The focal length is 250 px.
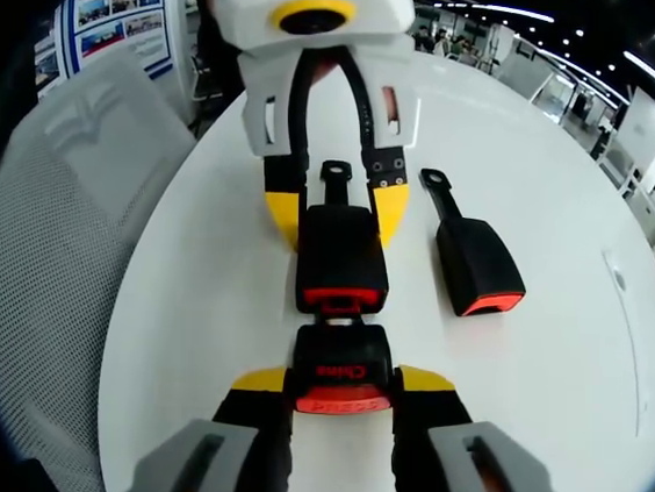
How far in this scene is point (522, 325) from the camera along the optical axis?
0.137m

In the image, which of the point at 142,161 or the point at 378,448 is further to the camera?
the point at 142,161

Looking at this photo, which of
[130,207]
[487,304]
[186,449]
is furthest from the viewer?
[130,207]

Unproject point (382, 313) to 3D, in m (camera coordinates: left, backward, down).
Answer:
(-0.034, -0.146, 0.042)

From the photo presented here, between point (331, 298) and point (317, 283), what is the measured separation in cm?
1.2

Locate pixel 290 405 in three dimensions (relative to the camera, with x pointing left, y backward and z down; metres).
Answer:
(0.016, -0.089, 0.068)

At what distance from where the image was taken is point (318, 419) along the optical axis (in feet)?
0.355

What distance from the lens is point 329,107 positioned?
0.330m

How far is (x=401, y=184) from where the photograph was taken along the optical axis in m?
0.137

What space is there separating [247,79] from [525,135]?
1.855 ft

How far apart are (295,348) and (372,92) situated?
0.138 metres

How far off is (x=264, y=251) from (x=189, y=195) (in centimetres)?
11.1

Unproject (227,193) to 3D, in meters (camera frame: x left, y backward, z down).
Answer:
(0.092, -0.211, -0.049)

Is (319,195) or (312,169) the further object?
(312,169)

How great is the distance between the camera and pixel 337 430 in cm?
10.4

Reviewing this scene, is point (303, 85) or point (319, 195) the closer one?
point (303, 85)

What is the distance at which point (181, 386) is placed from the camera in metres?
0.113

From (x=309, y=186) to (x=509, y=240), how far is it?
0.193 meters

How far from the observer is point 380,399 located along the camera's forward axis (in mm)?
101

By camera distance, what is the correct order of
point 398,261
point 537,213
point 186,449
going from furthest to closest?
point 537,213 → point 398,261 → point 186,449

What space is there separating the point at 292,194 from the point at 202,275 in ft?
0.286

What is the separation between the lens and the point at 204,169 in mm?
237

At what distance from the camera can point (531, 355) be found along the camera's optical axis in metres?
0.122
